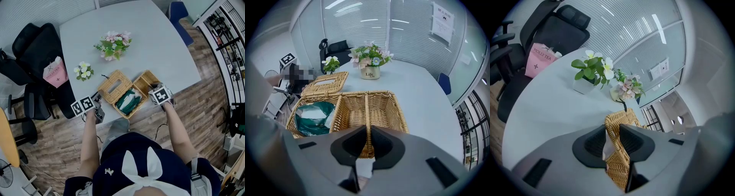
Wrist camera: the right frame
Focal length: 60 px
How far away from the viewer does the point at x=608, y=96 sit? About 32.9 cm.
Which sits closer to the camera, the point at x=651, y=90 or the point at x=654, y=82, in this frame? Looks like the point at x=654, y=82.
Checking: how far is the point at x=606, y=46 from my camera right now? Depth: 57.3 cm.
